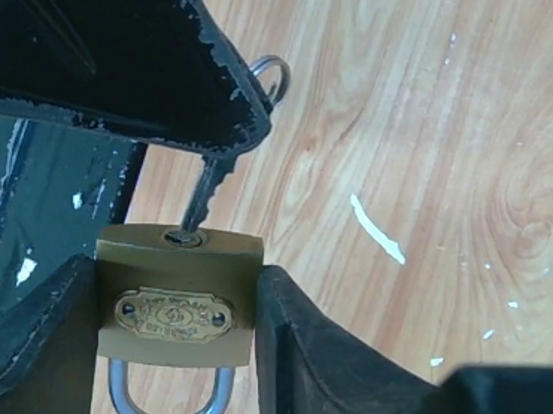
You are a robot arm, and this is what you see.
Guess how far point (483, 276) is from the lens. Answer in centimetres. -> roughly 24.9 cm
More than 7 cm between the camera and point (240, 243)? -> yes
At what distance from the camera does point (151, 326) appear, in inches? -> roughly 5.4 in
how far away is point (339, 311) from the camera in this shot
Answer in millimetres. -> roughly 262 mm
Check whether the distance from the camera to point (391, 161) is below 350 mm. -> yes
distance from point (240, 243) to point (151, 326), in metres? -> roughly 0.027 m
